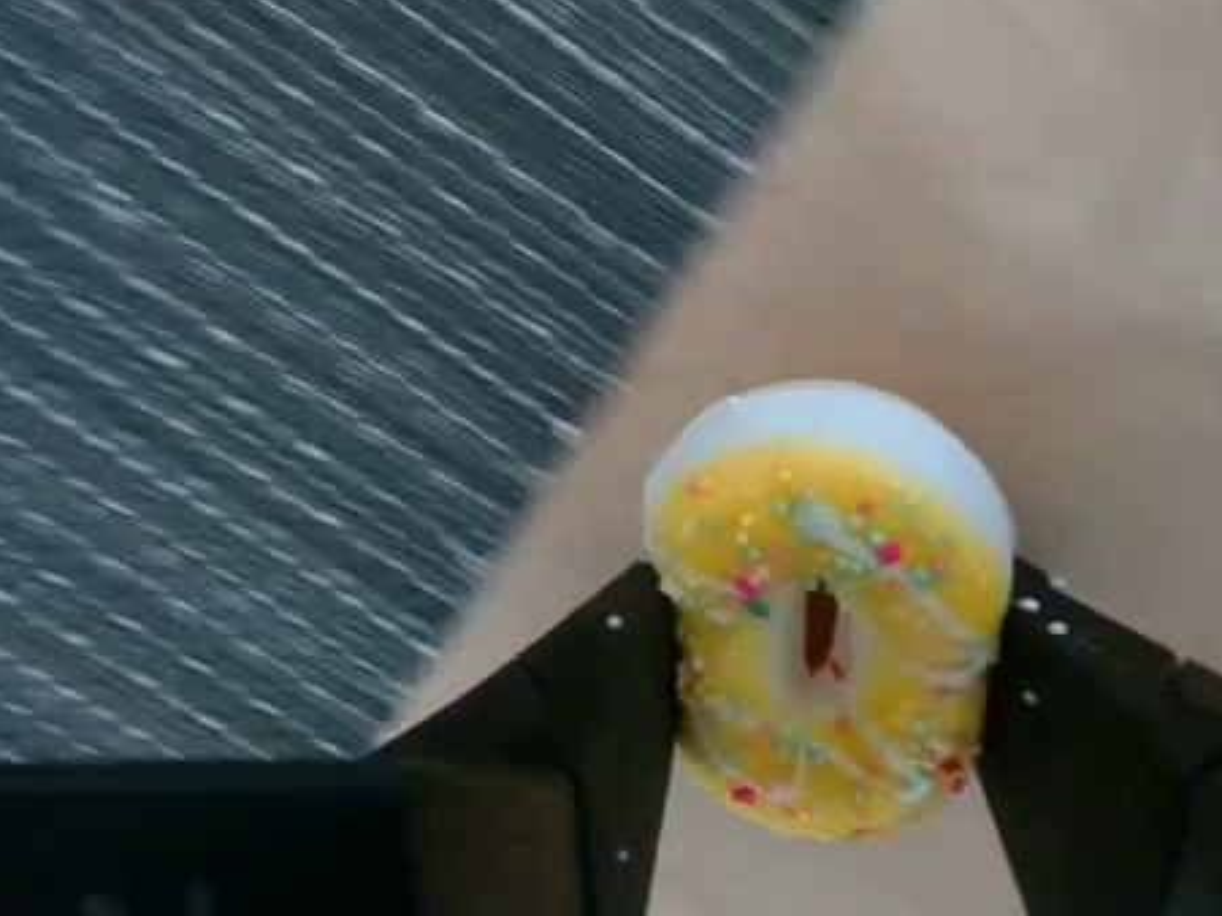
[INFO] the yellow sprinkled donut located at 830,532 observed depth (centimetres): 8
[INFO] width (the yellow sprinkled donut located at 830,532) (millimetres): 32
